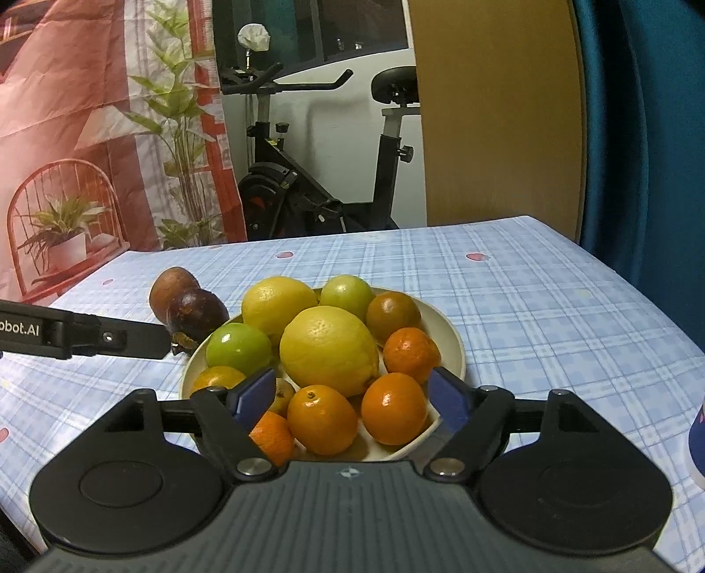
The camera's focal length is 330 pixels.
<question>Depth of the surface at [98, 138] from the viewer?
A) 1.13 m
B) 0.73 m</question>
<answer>B) 0.73 m</answer>
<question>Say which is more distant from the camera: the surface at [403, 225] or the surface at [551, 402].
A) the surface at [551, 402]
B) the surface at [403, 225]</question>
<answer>B) the surface at [403, 225]</answer>
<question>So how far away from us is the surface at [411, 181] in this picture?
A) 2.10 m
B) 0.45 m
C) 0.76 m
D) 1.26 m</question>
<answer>D) 1.26 m</answer>
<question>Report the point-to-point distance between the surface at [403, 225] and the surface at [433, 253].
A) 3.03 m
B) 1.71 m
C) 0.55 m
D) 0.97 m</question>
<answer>D) 0.97 m</answer>
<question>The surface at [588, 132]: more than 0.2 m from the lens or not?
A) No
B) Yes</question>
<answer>B) Yes</answer>
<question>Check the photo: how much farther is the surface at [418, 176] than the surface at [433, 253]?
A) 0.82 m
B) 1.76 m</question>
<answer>A) 0.82 m</answer>
